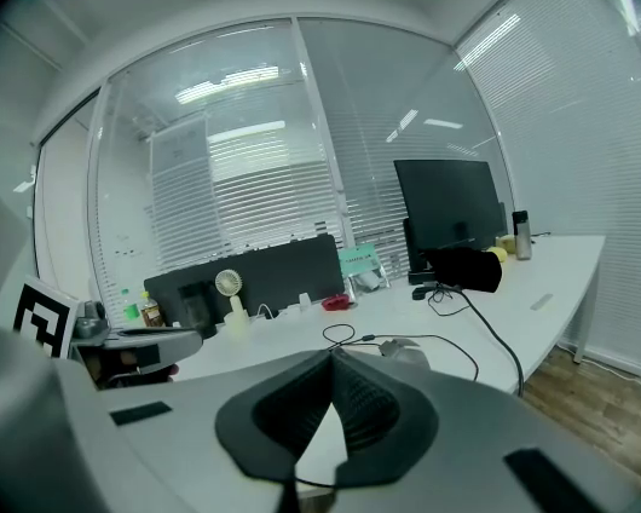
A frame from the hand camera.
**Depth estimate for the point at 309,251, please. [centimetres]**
66.4

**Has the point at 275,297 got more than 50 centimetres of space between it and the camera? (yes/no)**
Yes.

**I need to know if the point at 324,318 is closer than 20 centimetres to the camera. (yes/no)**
No.

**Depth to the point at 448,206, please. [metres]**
0.619

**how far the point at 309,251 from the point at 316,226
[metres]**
0.121

